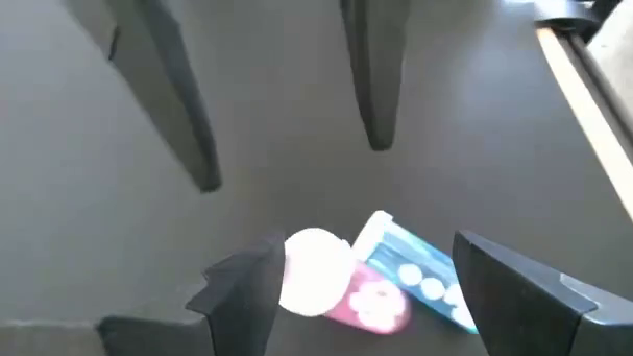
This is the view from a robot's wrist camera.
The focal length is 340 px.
**Question:** If the camera faces along -z, as in OpenGL, which would have the smaller z coordinate, the white cap @ <367, 246> or the pink bottle @ <311, 299>?
1: the white cap 2: the pink bottle
**Answer:** 1

**Question:** In a nearest-first ordering of the pink bottle @ <311, 299> and the white cap @ <367, 246> by distance from the camera, would placing the white cap @ <367, 246> second be correct or wrong?
1: wrong 2: correct
**Answer:** 2

